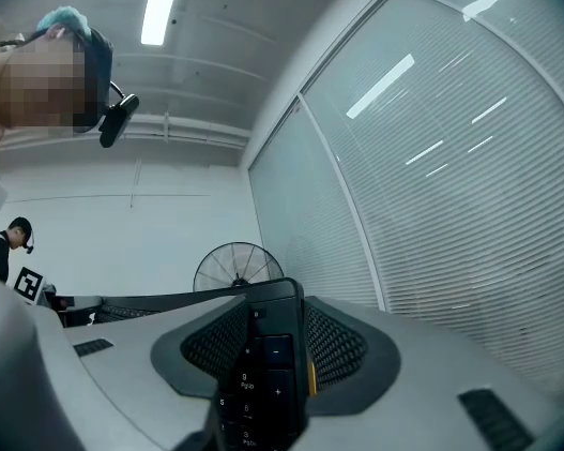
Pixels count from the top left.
Where along the depth axis is the spot at x=148, y=213, counting from the camera? Round it. Answer in a sentence.
=> The photo places the spot at x=148, y=213 at a depth of 1.4m.
Depth of the spot at x=233, y=282 from the viewer? Round it. Tell me briefly.
=> The depth of the spot at x=233, y=282 is 1.3m.
Tell me if the spot at x=256, y=194 is nearer to the camera than 0.8m.
=> No.
is the spot at x=195, y=162 closer than 0.92m to the camera
=> No.
Please determine whether the spot at x=376, y=290 is closer to the camera than the spot at x=186, y=212.
=> Yes.
